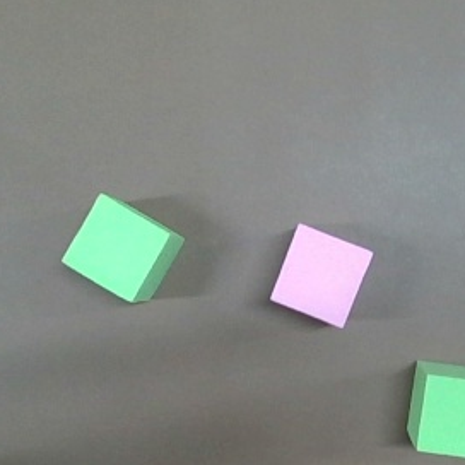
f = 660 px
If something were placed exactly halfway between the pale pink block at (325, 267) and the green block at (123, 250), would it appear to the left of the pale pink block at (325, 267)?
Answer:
Yes
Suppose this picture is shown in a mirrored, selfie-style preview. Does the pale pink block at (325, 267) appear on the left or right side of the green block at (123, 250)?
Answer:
Left
